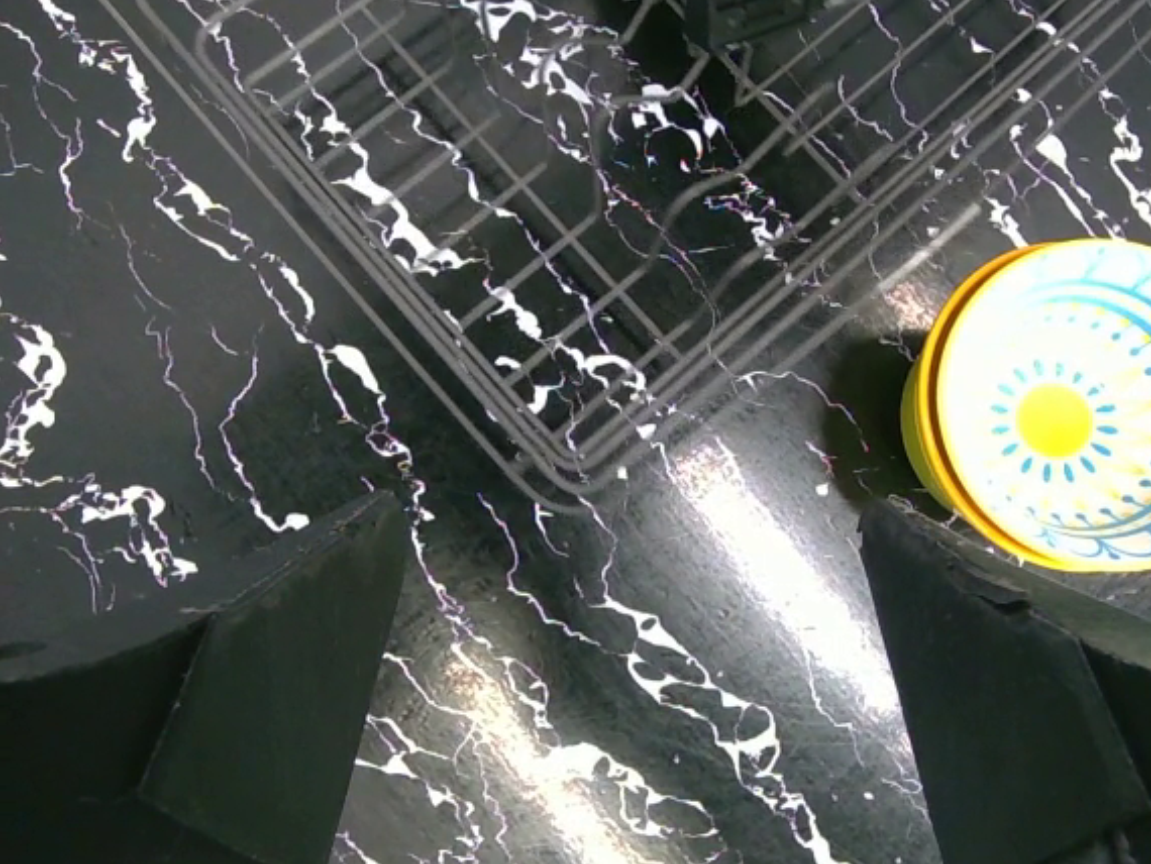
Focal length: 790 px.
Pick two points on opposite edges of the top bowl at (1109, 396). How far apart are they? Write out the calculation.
Real span ≈ 12.0 cm
Edges: (1107, 241), (1107, 570)
Apparent span = 570 − 241 = 329 px
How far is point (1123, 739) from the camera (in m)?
0.07
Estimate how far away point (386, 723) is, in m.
0.32
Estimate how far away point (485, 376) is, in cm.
34.1
